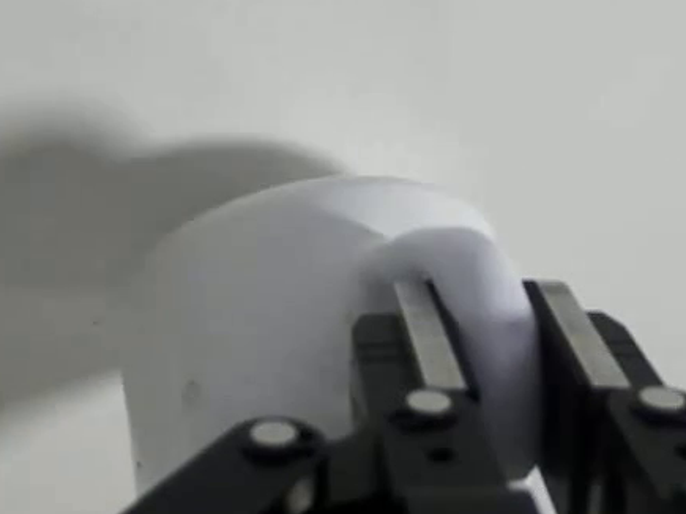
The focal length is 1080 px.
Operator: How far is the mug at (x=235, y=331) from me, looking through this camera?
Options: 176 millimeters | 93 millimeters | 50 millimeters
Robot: 176 millimeters
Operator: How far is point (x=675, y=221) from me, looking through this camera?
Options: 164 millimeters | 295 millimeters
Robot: 295 millimeters
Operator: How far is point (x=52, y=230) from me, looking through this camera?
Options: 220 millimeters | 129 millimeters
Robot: 220 millimeters
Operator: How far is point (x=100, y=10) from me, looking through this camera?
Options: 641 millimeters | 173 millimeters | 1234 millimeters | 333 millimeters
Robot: 173 millimeters
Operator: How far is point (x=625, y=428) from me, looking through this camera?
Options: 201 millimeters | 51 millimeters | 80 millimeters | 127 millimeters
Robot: 127 millimeters
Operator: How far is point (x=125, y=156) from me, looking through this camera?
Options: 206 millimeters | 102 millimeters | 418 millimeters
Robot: 206 millimeters
